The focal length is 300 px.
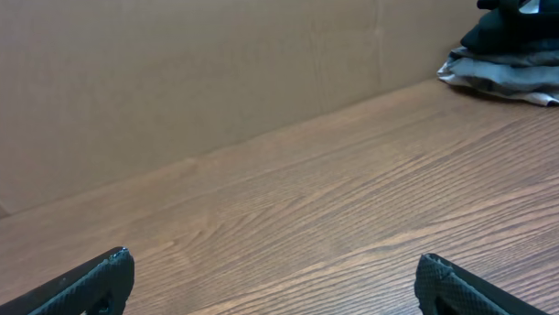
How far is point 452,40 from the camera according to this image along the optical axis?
663 millimetres

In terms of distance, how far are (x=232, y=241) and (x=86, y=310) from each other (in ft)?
0.980

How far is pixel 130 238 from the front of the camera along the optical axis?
0.417 metres

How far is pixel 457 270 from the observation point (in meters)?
0.078

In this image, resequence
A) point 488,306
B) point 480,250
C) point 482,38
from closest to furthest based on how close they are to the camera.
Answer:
point 488,306 < point 480,250 < point 482,38

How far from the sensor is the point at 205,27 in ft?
1.677

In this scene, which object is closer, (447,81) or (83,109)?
(83,109)

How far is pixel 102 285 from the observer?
7.8cm

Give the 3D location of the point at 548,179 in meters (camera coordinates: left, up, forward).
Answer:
(-0.301, -0.024, 0.332)

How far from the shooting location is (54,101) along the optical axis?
49.9 centimetres

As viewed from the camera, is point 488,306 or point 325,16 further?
point 325,16

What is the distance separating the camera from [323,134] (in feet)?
1.838

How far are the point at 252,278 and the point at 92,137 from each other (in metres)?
0.429

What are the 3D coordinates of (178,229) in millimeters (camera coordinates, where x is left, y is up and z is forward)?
(140, -100, 410)

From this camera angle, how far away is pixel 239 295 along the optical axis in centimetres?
29.4

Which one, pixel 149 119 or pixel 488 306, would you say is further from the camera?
pixel 149 119

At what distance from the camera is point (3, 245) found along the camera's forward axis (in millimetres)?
483

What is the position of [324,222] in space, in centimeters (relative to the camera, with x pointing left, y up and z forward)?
(-5.3, -7.7, 35.5)

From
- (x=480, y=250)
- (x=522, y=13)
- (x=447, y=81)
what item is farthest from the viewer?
(x=447, y=81)

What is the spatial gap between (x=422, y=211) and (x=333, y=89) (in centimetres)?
36.7

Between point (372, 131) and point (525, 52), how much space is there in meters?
0.263

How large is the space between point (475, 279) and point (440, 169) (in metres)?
0.355

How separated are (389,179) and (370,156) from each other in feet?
0.217
